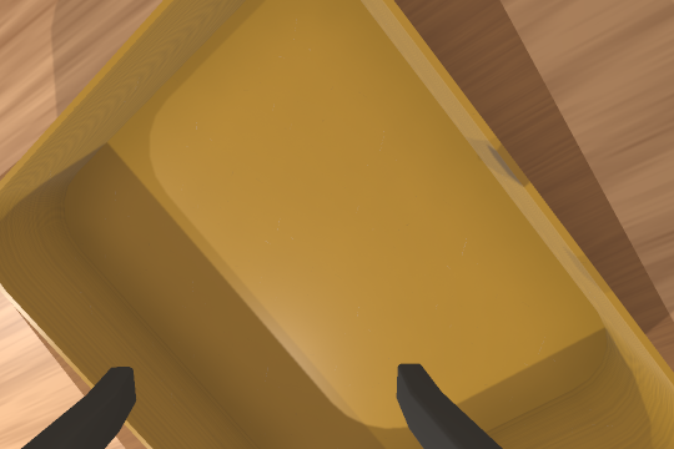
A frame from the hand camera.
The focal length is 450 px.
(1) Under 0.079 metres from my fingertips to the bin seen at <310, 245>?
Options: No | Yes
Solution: No
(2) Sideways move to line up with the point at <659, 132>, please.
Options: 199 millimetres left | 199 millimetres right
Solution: 199 millimetres right
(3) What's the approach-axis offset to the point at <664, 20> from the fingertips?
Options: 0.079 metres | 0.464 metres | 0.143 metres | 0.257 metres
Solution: 0.079 metres
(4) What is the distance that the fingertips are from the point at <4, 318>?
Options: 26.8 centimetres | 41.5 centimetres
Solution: 26.8 centimetres
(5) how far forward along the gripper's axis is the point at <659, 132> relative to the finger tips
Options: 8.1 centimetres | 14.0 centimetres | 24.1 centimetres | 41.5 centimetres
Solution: 8.1 centimetres
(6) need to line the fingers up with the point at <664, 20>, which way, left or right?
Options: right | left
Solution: right
